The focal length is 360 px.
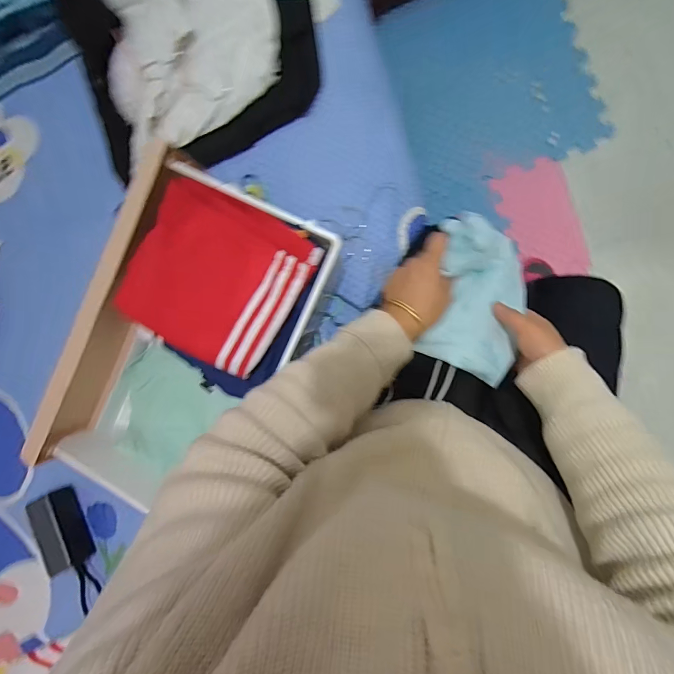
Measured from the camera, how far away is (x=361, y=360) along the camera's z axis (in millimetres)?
359

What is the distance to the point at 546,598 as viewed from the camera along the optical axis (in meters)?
0.187

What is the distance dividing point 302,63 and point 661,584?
0.735 meters

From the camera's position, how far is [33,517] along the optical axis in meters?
0.600

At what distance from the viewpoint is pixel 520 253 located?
37.09 inches

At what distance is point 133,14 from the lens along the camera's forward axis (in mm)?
560

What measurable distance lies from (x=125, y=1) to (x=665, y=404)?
1423 mm

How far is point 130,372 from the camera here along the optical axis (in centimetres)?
57.7

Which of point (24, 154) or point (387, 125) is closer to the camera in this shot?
point (387, 125)

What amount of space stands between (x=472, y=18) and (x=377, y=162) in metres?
0.754

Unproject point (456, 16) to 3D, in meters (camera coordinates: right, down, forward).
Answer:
(0.318, -0.856, 0.955)

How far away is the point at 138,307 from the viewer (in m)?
0.463

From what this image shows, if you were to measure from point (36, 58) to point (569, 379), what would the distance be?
3.290ft

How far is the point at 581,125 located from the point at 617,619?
3.679ft

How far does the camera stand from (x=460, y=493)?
33.5cm

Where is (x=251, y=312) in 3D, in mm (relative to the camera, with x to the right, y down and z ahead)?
(-105, -30, 438)

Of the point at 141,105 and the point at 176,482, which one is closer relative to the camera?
the point at 176,482

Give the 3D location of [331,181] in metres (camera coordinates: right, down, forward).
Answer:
(-0.008, -0.243, 0.561)

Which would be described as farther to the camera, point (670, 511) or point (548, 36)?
point (548, 36)

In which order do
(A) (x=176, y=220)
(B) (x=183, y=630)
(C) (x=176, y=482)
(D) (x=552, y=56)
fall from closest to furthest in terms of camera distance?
1. (B) (x=183, y=630)
2. (C) (x=176, y=482)
3. (A) (x=176, y=220)
4. (D) (x=552, y=56)

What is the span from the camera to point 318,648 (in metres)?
0.165

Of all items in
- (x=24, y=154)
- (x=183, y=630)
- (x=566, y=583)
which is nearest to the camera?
(x=183, y=630)

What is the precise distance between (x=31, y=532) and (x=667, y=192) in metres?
1.501
